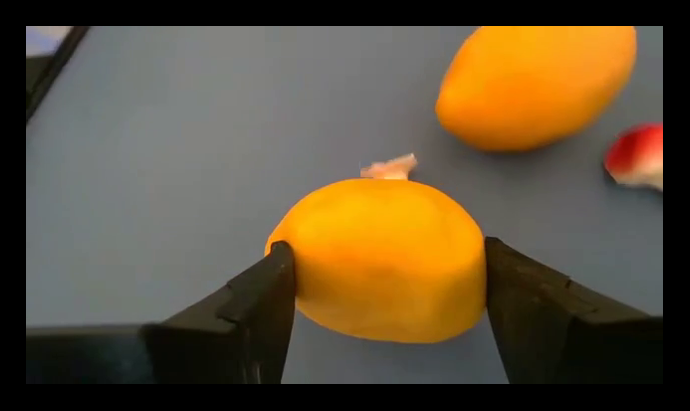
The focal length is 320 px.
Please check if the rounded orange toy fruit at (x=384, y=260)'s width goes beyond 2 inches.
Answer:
yes
